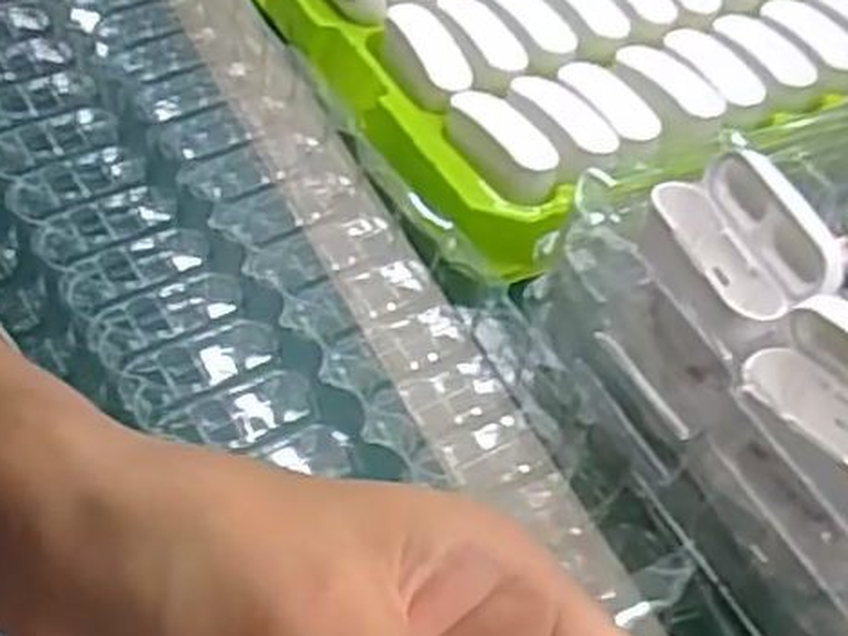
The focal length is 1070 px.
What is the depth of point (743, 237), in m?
0.344
